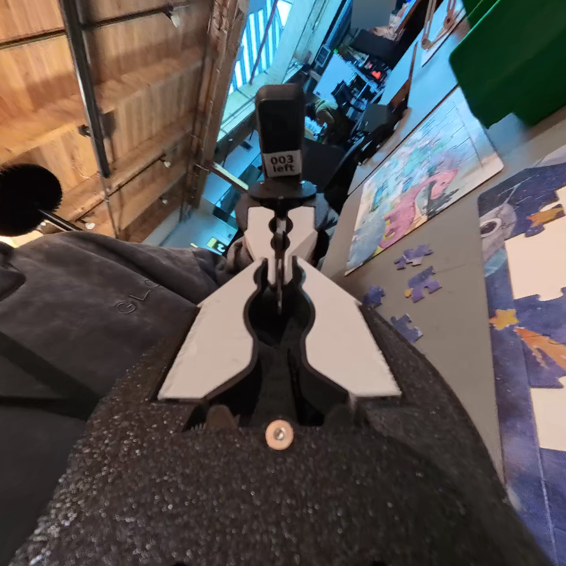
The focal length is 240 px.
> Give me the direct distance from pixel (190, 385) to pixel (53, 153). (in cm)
427.3cm.
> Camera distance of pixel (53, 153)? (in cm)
289.4cm.
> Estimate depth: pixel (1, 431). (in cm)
21.4cm.
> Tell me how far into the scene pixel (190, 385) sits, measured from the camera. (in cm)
6.6cm.
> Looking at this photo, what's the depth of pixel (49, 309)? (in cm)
26.7cm.
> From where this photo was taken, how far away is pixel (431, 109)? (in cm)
45.5cm.
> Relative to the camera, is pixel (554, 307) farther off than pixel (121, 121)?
Nope.
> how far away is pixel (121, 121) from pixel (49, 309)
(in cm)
472.1cm.
